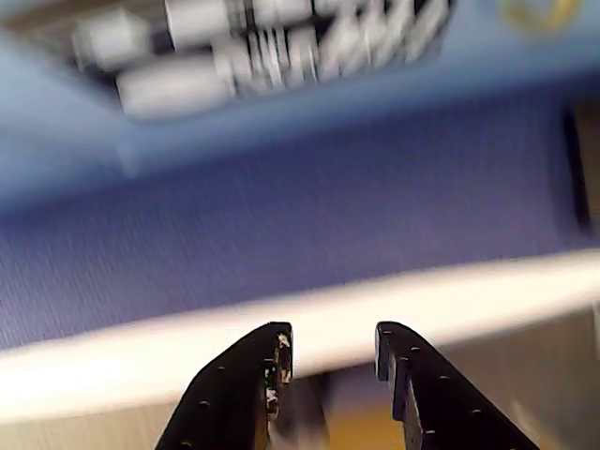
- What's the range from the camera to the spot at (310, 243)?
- ~36.7cm
